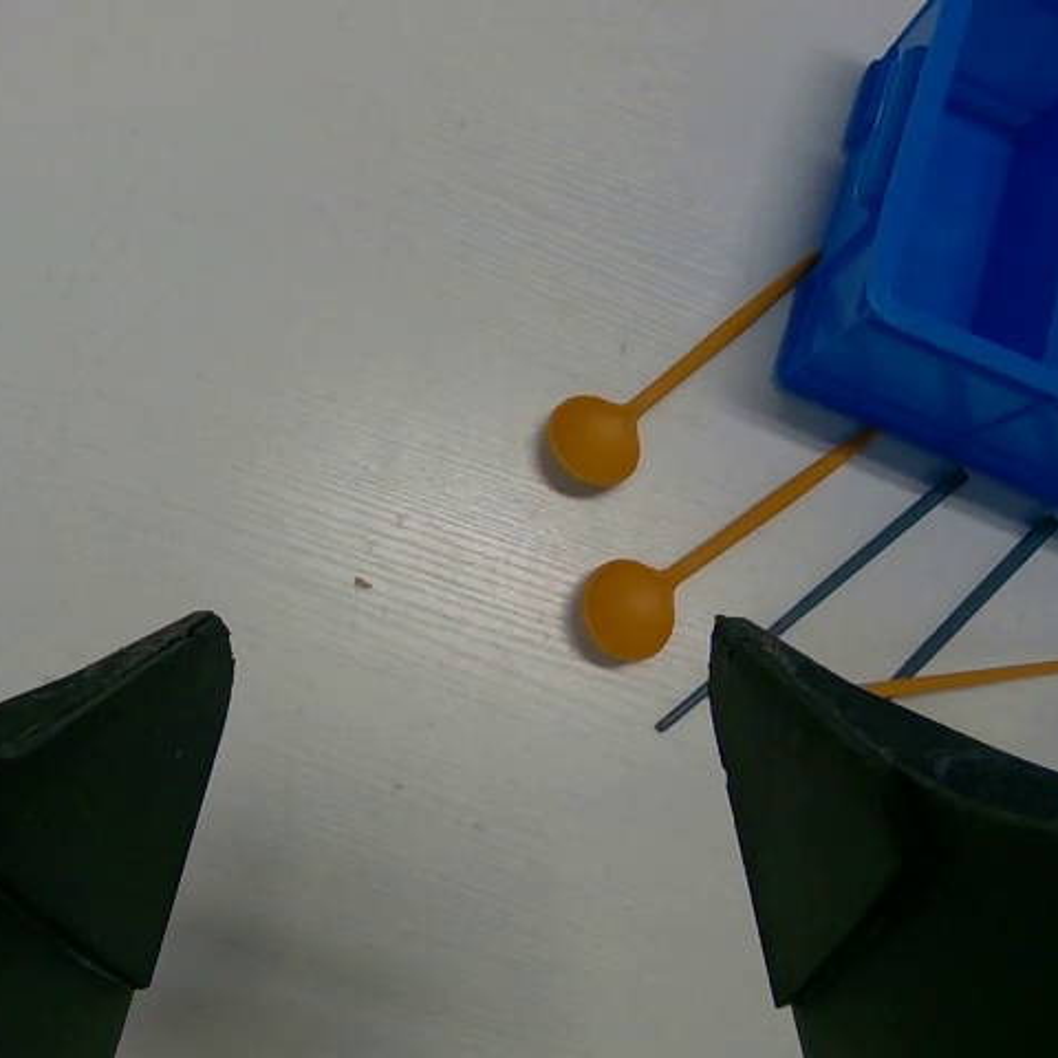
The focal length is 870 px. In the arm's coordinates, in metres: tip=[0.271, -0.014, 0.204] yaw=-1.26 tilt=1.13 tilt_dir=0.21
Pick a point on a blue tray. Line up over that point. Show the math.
Blue tray: at (1006, 307)
Spot straight below the gripper: (385, 694)
Gap right in the picture: about 0.273 m
Gap up in the picture: about 0.175 m
Picture right, in the arm's axes = (cos(yaw), sin(yaw)) = (cos(-1.26), sin(-1.26)) = (0.306, -0.952)
Picture up, in the arm's axes = (-sin(yaw), cos(yaw)) = (0.952, 0.306)
Move = gap right * picture right + gap up * picture up = 0.273 * (0.306, -0.952) + 0.175 * (0.952, 0.306) = (0.250, -0.206) m
New position = tip + move = (0.271, -0.014) + (0.250, -0.206) = (0.521, -0.220) m
Distance to move = sqrt(0.250^2 + (-0.206)^2) = 0.324 m
Lined up before moving (within 0.02 m)? 0.324 >= 0.02, so no
